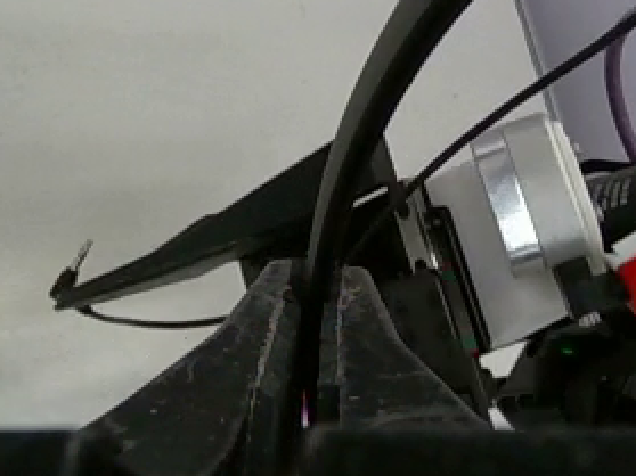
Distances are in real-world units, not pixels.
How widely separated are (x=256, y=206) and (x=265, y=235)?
0.41 inches

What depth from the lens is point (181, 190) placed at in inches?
21.41

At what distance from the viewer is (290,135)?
0.61 m

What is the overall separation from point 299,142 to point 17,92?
194 millimetres

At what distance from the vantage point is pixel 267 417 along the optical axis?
88mm

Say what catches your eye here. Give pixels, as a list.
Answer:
- plug [69, 281]
- band [438, 17]

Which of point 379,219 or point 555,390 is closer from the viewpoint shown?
point 379,219

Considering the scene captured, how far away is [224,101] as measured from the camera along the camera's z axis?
58.0 centimetres

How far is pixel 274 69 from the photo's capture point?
2.016 feet

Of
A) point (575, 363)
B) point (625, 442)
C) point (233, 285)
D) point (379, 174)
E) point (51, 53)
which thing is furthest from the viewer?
point (233, 285)

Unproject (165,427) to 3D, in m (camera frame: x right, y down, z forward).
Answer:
(-0.014, 0.017, 0.082)

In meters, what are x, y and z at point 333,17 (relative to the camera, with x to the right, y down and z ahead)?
(0.012, -0.166, 0.664)

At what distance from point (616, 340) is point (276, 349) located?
26.6 cm

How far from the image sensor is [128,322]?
503 millimetres

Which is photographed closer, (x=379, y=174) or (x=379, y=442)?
(x=379, y=442)

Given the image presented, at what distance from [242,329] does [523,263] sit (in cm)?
15.2

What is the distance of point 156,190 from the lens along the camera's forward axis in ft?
1.75

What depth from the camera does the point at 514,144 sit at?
248 mm
